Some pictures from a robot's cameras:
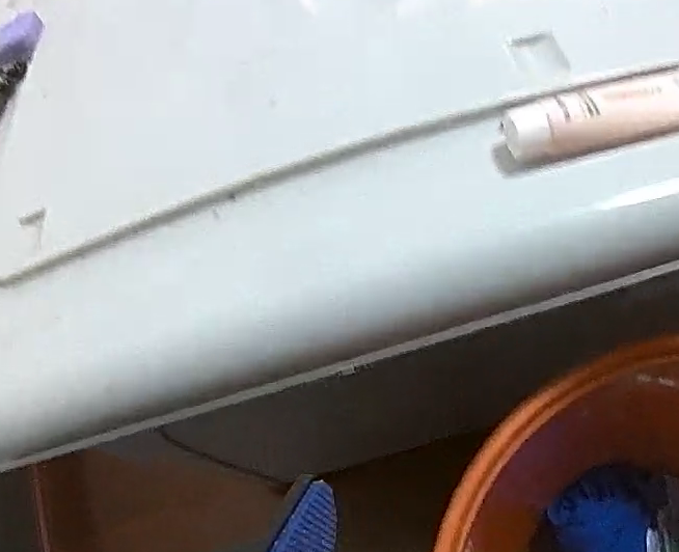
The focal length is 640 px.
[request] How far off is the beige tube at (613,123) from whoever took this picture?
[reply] about 19.6cm
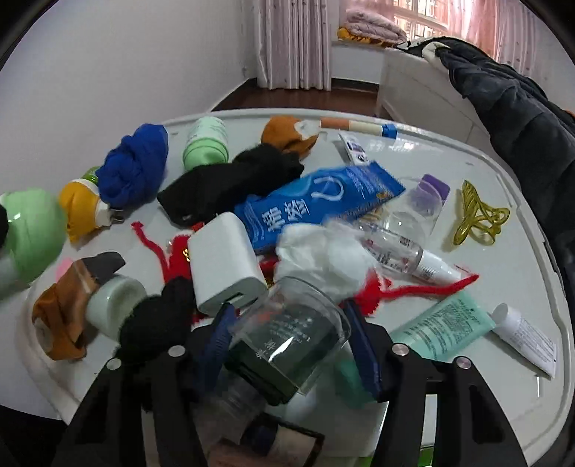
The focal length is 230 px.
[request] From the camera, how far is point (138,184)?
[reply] about 18.5cm
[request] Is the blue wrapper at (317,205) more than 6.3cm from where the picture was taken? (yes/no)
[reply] yes
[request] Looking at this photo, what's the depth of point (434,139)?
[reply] about 27.3cm
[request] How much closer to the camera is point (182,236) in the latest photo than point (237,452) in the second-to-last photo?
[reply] 22.3cm
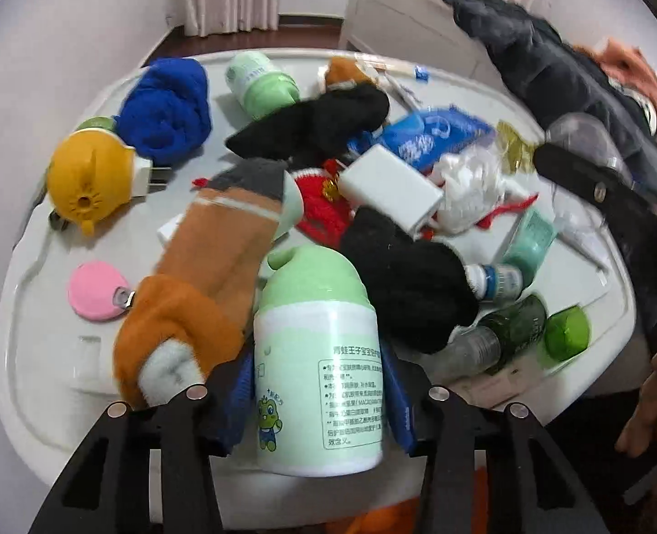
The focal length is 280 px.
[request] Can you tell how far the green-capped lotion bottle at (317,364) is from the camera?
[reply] about 7.9cm
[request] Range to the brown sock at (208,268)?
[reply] about 9.7cm
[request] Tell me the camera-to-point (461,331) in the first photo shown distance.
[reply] about 19.8cm
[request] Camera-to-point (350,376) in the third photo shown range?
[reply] about 8.0cm
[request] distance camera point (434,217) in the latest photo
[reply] about 16.9cm
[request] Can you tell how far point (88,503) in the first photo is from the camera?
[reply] about 61.9cm
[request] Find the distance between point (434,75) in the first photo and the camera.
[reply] about 23.7cm
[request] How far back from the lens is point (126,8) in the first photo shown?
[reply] about 33.6cm
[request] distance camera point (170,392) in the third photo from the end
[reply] about 20.9cm
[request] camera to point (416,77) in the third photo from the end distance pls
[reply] about 23.9cm
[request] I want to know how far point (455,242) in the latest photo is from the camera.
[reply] about 17.6cm
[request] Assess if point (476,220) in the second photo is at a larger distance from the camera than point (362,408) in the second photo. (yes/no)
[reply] yes
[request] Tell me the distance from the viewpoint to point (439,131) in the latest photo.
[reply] about 18.0cm
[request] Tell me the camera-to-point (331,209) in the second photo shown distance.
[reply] about 14.1cm
